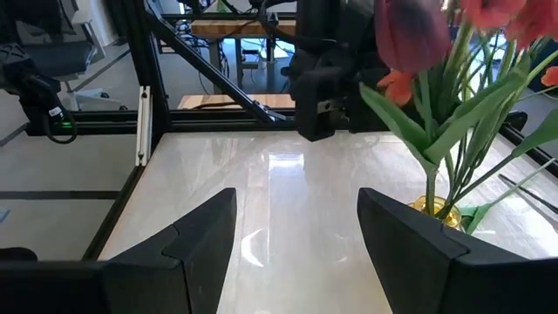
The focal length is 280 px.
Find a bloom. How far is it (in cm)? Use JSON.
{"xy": [410, 20], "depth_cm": 13.3}
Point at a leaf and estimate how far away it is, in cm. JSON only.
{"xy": [469, 112], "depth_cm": 17.5}
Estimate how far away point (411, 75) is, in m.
0.183
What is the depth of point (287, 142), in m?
0.576
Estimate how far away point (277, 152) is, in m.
0.547
